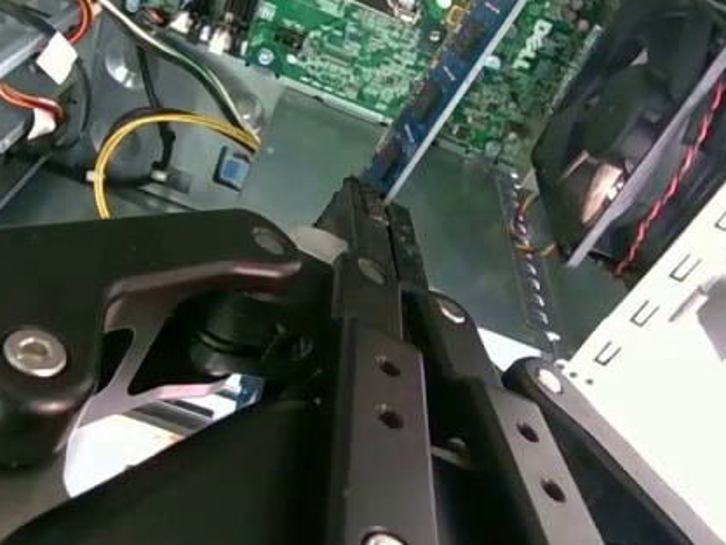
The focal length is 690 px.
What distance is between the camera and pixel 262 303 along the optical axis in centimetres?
10.9

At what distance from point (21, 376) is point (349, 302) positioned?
0.171 feet

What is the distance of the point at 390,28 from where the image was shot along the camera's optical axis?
34.6 cm

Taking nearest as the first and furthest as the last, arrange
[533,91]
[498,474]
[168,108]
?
1. [498,474]
2. [533,91]
3. [168,108]

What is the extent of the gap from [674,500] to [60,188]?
0.38 meters

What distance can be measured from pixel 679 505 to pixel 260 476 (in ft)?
0.20

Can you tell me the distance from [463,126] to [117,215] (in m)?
0.21

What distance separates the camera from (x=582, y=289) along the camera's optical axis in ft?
0.95

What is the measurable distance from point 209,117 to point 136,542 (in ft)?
1.14

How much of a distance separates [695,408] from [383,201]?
43.1 cm

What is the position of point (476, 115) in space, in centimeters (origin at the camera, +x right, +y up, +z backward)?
(6.0, 8.3, -37.2)

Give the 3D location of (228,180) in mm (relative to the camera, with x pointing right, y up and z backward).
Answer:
(-82, 56, -415)

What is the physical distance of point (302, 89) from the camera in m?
0.37

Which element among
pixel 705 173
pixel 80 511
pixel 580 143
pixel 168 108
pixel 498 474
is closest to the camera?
pixel 80 511

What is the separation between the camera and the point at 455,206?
13.67 inches

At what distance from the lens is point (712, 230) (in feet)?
0.73

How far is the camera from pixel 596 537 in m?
0.08

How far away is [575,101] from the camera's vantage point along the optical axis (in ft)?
1.01

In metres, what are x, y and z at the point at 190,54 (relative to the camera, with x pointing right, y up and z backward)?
(-0.092, 0.116, -0.362)

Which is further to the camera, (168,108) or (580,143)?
(168,108)

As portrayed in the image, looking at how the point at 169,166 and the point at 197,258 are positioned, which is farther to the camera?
the point at 169,166

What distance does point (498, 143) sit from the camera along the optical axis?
381 mm

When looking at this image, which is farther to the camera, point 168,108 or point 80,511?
point 168,108
